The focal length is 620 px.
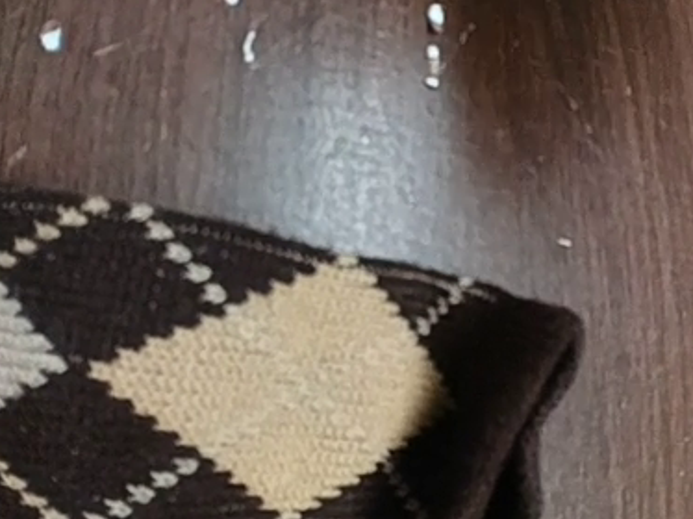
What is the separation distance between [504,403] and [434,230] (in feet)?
0.10

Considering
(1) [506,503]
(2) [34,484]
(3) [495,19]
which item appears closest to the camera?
(2) [34,484]

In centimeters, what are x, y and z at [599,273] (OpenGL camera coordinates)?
(5.0, -0.2, -11.7)

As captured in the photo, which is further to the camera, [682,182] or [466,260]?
[682,182]

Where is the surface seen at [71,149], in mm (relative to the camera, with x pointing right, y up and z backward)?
(-39, 16, -82)

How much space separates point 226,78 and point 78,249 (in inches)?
1.36

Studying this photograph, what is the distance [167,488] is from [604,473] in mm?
86

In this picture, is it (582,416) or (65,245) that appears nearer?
(65,245)

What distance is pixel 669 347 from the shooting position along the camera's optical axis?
123 mm

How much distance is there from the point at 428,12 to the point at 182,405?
3.09 inches

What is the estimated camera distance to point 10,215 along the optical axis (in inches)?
2.87

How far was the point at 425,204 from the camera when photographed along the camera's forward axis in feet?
0.34

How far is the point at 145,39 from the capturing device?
0.09 metres

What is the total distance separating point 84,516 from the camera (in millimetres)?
71

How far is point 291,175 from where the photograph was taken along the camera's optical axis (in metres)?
0.09

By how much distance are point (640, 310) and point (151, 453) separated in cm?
9.9

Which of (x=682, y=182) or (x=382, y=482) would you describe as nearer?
(x=382, y=482)

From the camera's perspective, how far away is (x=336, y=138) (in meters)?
0.10

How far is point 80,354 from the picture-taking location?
73 mm

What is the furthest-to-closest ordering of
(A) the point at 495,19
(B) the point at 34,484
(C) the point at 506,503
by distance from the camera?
(A) the point at 495,19, (C) the point at 506,503, (B) the point at 34,484

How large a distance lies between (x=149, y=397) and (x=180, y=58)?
4.9cm

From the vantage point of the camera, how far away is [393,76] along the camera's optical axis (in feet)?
0.34

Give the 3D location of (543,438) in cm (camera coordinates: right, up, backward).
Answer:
(3.6, -3.3, -10.7)
